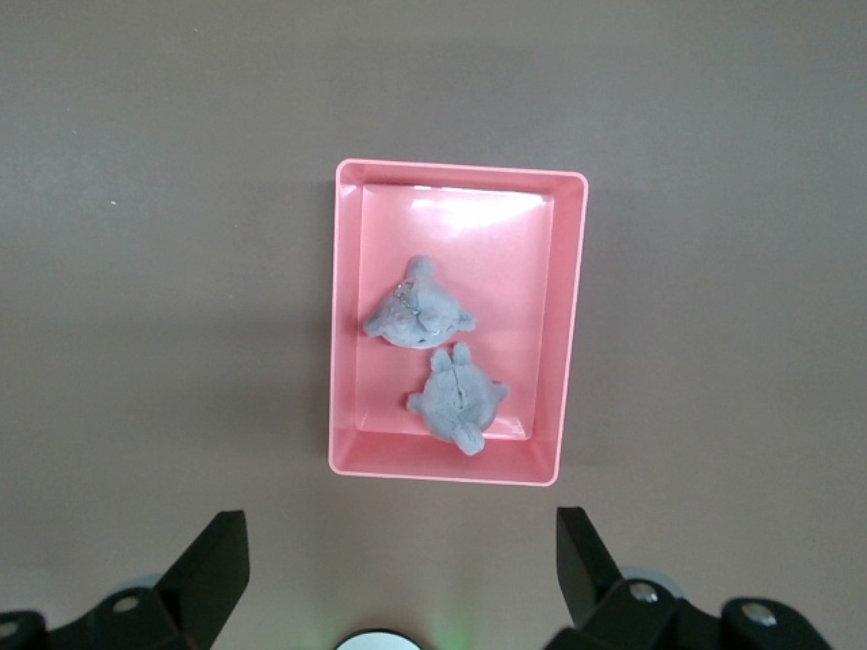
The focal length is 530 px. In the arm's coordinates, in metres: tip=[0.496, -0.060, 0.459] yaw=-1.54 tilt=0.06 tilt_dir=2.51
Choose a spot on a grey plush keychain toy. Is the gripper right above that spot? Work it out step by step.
Grey plush keychain toy: at (420, 314)
Where the gripper would land: (435, 323)
Gap right in the image ≈ -0.016 m
Gap up in the image ≈ 0.009 m
Image right, in the arm's axes = (cos(yaw), sin(yaw)) = (cos(-1.54), sin(-1.54)) = (0.031, -1.000)
Image up, in the arm's axes = (-sin(yaw), cos(yaw)) = (1.000, 0.031)
Move = gap right × image right + gap up × image up = -0.016 × (0.031, -1.000) + 0.009 × (1.000, 0.031) = (0.009, 0.016) m
Goal = tip + move = (0.496, -0.060) + (0.009, 0.016) = (0.505, -0.044) m
Distance to move = √(0.009² + 0.016²) = 0.018 m
Lined up (within 0.02 m)? 0.018 < 0.02, so yes
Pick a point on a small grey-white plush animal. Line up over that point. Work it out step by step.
Small grey-white plush animal: at (458, 402)
Where the gripper would land: (435, 323)
Gap right in the image ≈ 0.023 m
Gap up in the image ≈ -0.087 m
Image right, in the arm's axes = (cos(yaw), sin(yaw)) = (cos(-1.54), sin(-1.54)) = (0.031, -1.000)
Image up, in the arm's axes = (-sin(yaw), cos(yaw)) = (1.000, 0.031)
Move = gap right × image right + gap up × image up = 0.023 × (0.031, -1.000) + (-0.087) × (1.000, 0.031) = (-0.086, -0.026) m
Goal = tip + move = (0.496, -0.060) + (-0.086, -0.026) = (0.410, -0.086) m
Distance to move = √((-0.086)² + (-0.026)²) = 0.090 m
Lined up already (within 0.02 m)? 0.090 ≥ 0.02, so no
